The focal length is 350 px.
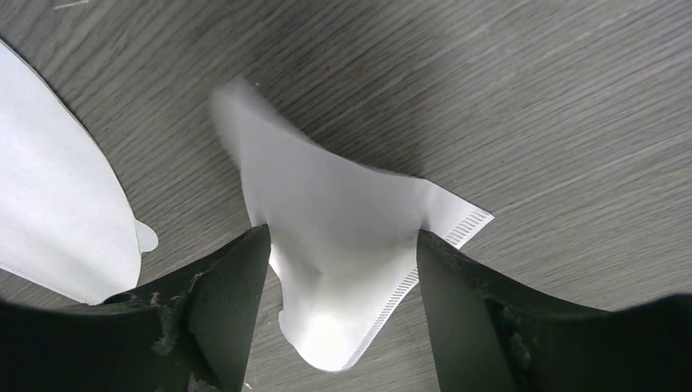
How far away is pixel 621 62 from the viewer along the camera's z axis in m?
0.108

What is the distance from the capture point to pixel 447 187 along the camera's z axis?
136mm

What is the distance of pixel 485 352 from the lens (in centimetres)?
7.6

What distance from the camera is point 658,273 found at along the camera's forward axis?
6.39 inches

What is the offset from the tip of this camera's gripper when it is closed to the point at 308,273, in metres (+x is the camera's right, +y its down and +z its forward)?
(-0.015, 0.017, 0.007)

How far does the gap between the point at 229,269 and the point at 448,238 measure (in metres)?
0.090

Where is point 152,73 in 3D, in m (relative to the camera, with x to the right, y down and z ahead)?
(-0.063, -0.040, 0.113)

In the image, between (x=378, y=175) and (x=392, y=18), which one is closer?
(x=392, y=18)

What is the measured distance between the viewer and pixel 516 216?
0.144 metres

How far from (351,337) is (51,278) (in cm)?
15.2

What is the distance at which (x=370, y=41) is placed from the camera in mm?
106

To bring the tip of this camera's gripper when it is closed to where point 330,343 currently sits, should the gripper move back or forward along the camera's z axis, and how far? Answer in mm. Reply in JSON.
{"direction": "forward", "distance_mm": 33}

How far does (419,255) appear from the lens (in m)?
0.142

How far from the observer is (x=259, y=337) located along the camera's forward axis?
0.199m

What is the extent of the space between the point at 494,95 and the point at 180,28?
10.0cm

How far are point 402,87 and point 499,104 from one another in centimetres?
3.3

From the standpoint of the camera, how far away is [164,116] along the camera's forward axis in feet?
0.398

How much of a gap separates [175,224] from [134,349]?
10.2cm

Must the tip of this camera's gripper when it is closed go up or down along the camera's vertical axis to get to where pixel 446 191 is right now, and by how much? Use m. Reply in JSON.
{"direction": "up", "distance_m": 0.019}

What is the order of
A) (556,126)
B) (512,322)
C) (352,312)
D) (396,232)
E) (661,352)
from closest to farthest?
1. (661,352)
2. (512,322)
3. (556,126)
4. (396,232)
5. (352,312)

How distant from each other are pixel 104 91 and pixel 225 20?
0.050m

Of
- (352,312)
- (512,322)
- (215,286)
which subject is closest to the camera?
(512,322)

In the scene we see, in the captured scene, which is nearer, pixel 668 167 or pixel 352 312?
pixel 668 167

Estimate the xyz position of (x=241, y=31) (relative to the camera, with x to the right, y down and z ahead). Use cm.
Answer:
(-3.2, -4.9, 10.5)

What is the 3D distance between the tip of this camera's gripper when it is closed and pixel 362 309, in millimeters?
44

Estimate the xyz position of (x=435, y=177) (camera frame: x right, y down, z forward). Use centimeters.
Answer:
(3.3, -0.7, 13.4)

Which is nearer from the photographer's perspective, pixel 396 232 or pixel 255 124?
pixel 255 124
